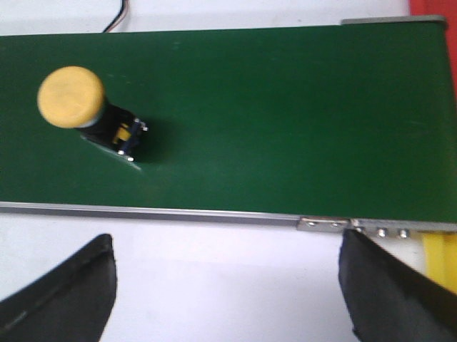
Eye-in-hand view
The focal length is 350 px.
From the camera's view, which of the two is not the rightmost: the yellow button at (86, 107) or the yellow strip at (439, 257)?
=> The yellow button.
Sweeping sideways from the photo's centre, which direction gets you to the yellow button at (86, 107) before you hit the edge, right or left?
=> Left.
